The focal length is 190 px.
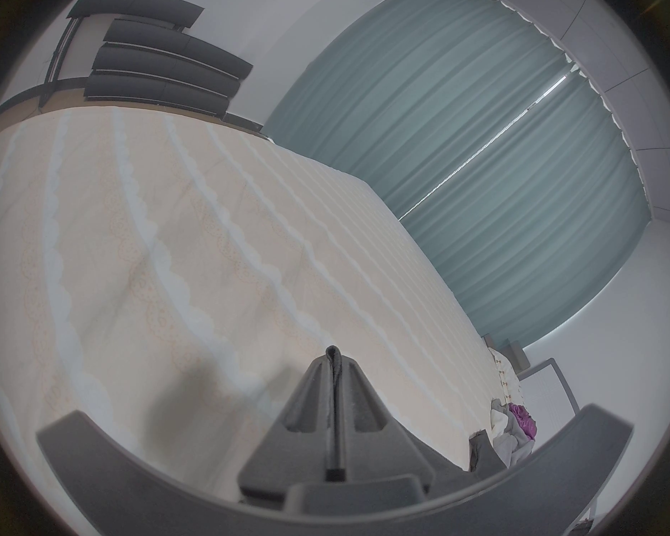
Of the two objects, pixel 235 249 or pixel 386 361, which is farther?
pixel 386 361

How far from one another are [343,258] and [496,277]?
1552mm

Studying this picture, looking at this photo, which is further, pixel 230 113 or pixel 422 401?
pixel 230 113

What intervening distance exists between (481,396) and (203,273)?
0.734 m

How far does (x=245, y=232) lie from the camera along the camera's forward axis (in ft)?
0.587

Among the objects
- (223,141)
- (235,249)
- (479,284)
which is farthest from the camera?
(479,284)

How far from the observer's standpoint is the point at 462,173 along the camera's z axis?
1097 millimetres

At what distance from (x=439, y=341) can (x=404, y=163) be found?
1334 mm

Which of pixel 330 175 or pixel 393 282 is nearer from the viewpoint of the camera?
pixel 393 282

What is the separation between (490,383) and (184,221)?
3.517 ft

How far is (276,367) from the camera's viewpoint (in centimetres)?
12.2

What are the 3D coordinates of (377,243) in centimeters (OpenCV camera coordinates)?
(11.0, -6.5, 47.6)

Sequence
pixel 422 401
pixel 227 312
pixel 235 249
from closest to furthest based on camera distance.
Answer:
pixel 227 312
pixel 235 249
pixel 422 401

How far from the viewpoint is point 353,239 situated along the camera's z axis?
0.368m

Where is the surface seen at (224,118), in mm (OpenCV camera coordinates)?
(-1056, -1425, 1299)

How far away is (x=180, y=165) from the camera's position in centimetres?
15.6

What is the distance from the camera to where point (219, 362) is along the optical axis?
0.097 m

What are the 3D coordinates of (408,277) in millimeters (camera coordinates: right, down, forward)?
(203, 28, 493)

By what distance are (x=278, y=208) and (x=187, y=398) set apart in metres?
0.237

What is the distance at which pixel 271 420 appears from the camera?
95 millimetres

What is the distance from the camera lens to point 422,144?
1157mm

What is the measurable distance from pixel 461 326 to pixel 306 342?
31.97 inches

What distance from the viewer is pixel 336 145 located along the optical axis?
1.431m
